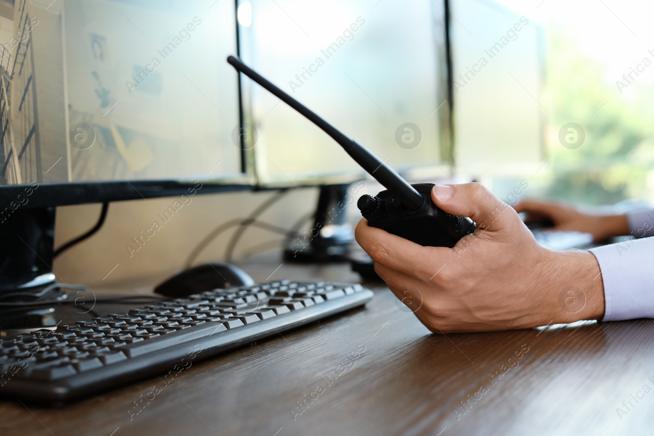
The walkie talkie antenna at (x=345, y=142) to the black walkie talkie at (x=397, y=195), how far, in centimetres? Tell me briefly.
About 5.3 cm.
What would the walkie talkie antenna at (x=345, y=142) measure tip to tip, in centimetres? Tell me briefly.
About 17.2 cm.
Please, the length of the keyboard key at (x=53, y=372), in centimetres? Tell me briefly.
around 2.7 cm
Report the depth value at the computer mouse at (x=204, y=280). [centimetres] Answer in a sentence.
That's 68.8 cm.
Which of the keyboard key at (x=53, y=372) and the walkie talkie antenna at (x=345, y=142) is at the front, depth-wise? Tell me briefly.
Going with the keyboard key.
